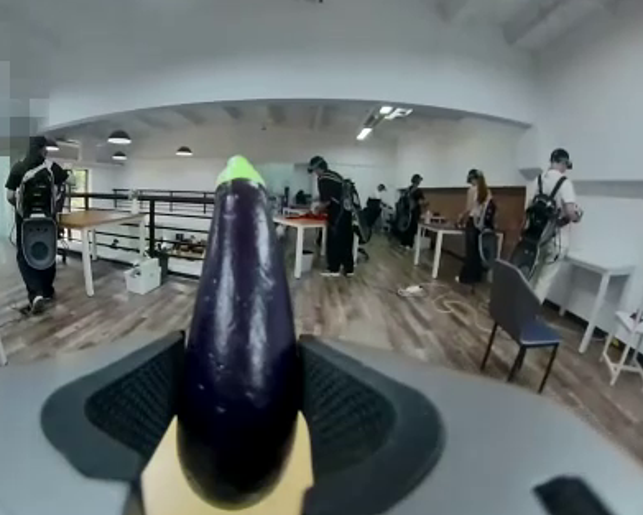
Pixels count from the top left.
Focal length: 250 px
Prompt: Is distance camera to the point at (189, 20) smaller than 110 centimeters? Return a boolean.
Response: False

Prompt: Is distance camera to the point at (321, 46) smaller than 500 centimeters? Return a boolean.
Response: True

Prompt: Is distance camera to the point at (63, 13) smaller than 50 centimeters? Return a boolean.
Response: False

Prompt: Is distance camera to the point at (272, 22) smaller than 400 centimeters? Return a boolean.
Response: True

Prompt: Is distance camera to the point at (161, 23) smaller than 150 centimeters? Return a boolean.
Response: False

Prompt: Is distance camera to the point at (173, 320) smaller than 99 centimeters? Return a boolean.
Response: False

